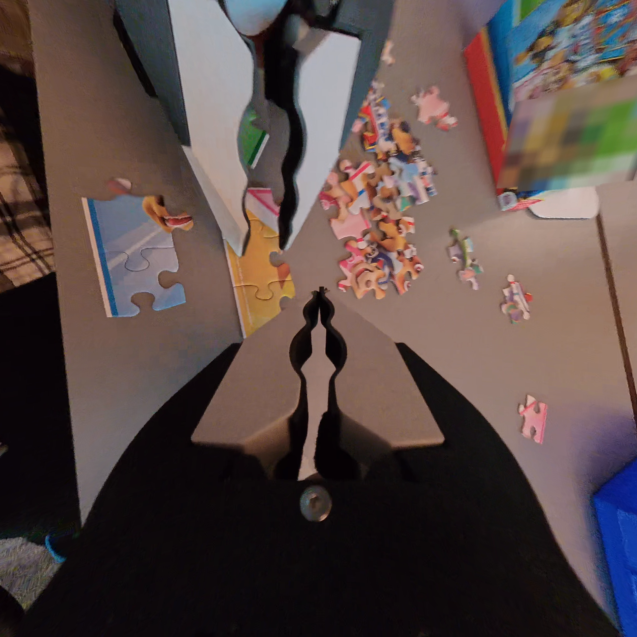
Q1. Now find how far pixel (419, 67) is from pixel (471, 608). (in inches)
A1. 14.5in

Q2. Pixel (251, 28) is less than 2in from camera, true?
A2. No

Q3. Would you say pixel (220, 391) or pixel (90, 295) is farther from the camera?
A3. Pixel (90, 295)

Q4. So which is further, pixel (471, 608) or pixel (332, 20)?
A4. Pixel (332, 20)

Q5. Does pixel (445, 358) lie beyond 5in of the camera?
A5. Yes

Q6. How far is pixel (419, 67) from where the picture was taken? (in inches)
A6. 10.2in

